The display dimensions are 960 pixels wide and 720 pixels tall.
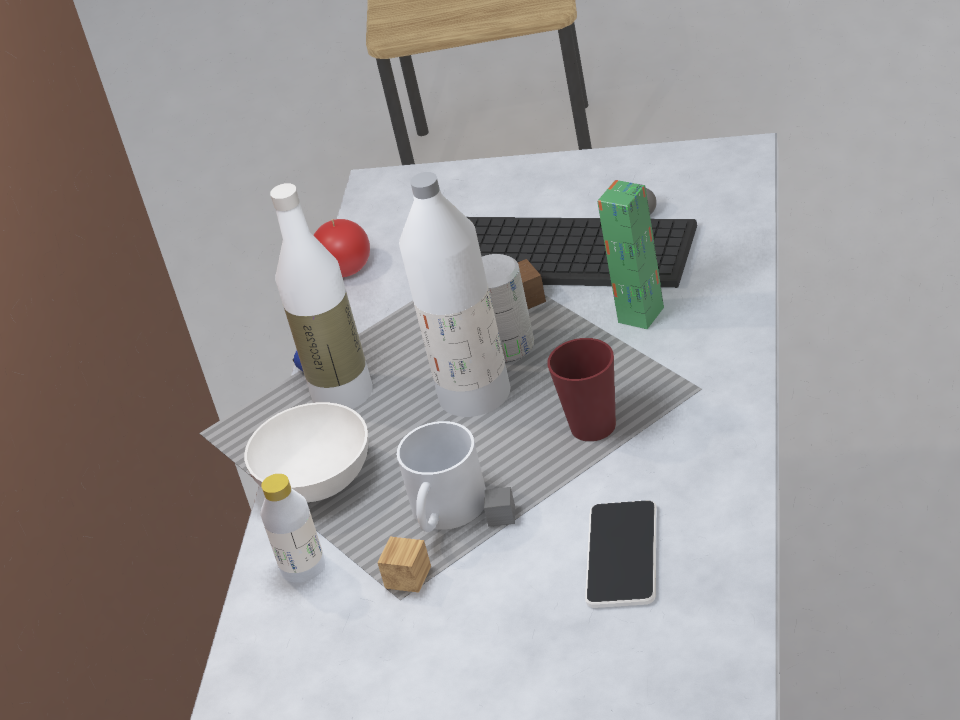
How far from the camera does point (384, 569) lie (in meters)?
2.086

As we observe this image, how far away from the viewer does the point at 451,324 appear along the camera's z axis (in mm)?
2217

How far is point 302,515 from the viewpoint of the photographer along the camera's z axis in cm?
209.3

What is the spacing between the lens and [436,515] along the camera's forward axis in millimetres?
2147

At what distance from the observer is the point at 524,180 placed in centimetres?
267.5

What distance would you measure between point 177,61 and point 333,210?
930mm

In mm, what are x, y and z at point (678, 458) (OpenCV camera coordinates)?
(223, 111, 2185)

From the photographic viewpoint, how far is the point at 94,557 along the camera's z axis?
261.1 centimetres

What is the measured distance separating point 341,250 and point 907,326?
5.116ft

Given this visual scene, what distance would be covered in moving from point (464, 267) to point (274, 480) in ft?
1.059

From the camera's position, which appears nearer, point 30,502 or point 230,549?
point 30,502

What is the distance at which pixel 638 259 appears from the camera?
7.585 ft

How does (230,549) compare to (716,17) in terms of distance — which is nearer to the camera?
(230,549)

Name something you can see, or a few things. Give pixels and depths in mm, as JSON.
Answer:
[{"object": "bowl", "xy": [310, 448], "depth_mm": 2296}, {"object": "bottle", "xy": [318, 309], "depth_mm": 2258}]

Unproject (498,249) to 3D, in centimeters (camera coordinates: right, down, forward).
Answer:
(2.4, -14.4, 253.1)

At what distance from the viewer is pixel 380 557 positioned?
6.850ft

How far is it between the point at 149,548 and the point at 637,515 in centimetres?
95.4
